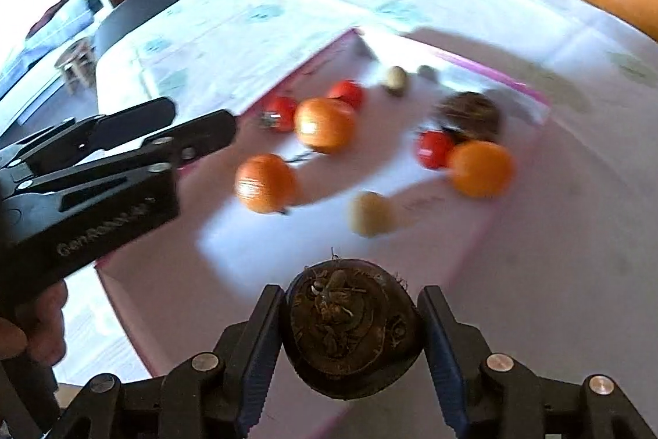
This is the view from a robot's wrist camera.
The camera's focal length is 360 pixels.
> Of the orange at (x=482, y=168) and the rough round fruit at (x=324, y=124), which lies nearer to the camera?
The orange.
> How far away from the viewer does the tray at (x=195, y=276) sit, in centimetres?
22.1 cm.
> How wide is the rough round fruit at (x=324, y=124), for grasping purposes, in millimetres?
40 mm.
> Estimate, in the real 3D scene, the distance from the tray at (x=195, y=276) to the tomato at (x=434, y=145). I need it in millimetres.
178 mm.
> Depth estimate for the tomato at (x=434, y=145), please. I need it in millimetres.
218 mm.
